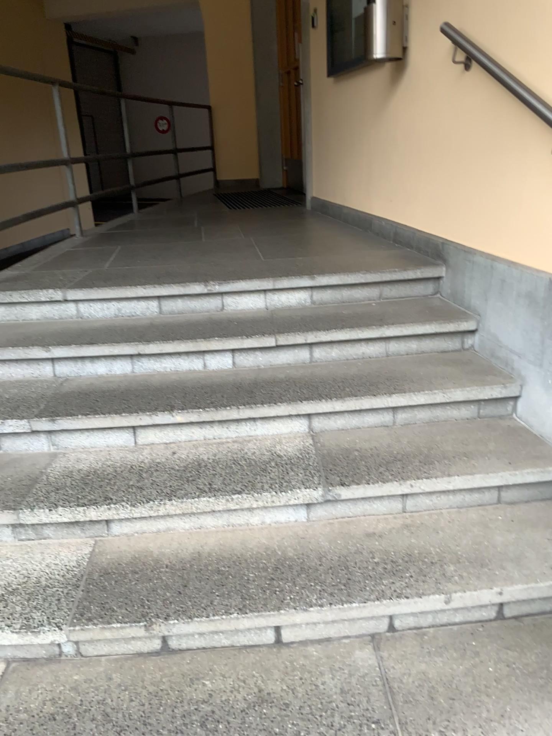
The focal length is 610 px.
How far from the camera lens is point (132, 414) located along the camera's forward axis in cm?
210

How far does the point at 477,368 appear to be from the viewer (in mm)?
2262

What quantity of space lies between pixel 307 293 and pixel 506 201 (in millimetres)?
853

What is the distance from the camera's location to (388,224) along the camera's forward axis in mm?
3410

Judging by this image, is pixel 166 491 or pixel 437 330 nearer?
pixel 166 491

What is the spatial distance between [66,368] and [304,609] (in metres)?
1.36

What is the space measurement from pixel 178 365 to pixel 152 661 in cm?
108

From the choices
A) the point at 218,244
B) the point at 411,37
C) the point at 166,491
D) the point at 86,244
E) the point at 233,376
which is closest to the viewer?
the point at 166,491

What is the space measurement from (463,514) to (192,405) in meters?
0.96

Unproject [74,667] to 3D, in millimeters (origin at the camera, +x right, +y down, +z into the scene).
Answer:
(-529, 813, 1615)

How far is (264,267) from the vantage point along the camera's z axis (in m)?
2.73

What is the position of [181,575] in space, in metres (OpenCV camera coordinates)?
(-0.26, 0.60, 1.69)

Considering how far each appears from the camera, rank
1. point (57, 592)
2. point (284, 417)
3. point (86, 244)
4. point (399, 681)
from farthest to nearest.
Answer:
1. point (86, 244)
2. point (284, 417)
3. point (57, 592)
4. point (399, 681)

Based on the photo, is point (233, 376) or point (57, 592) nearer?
point (57, 592)

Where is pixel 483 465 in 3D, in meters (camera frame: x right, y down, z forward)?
(0.66, 0.33, 1.92)

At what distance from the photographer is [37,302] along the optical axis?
2.63 meters

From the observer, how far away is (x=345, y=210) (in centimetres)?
413

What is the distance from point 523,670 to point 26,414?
5.59ft

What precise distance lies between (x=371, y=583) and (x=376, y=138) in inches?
101

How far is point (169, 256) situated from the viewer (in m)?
3.05

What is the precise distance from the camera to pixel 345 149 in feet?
13.2

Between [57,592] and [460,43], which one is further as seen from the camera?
[460,43]

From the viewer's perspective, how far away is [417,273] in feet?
8.79
